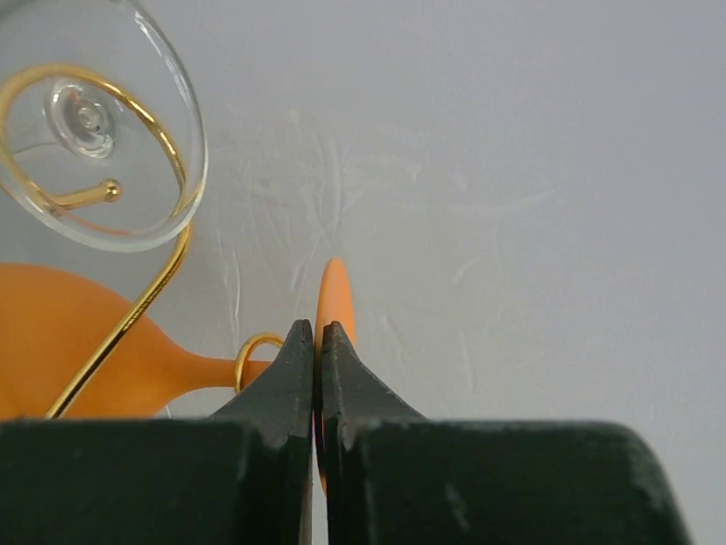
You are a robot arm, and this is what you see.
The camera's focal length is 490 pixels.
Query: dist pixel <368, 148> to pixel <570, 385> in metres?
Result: 0.165 m
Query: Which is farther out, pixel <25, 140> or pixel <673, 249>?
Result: pixel <25, 140>
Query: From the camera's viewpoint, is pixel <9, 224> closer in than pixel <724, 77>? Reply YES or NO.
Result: NO
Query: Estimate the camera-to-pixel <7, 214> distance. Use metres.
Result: 0.402 m
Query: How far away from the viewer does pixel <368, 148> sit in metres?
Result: 0.284 m
